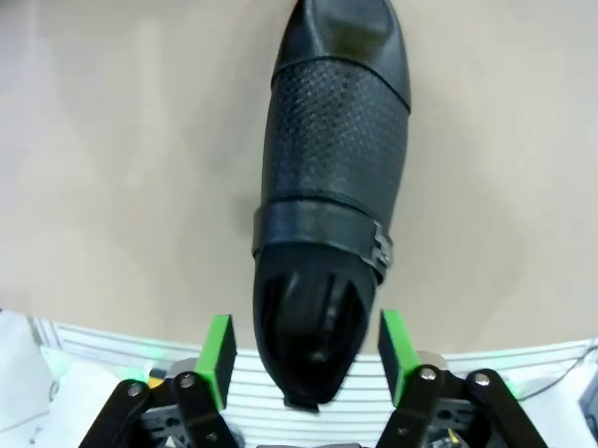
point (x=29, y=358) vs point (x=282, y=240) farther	Point (x=29, y=358)
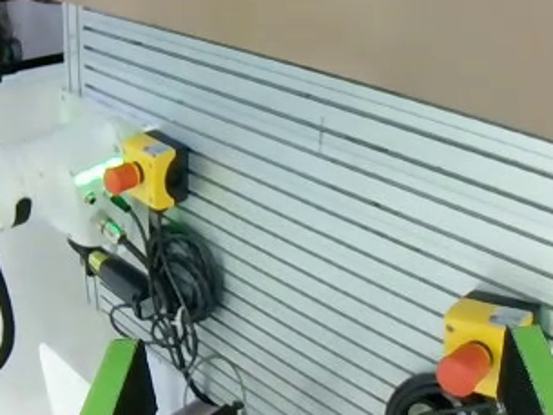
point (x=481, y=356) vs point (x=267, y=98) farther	Point (x=267, y=98)
